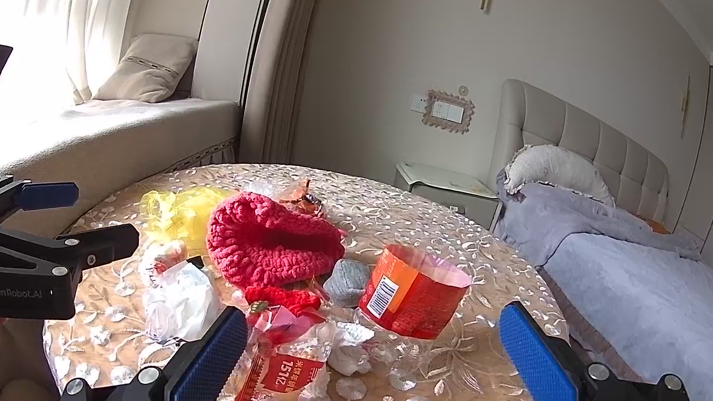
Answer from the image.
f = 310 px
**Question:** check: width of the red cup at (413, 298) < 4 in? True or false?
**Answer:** true

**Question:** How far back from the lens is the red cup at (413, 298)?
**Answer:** About 0.220 m from the camera.

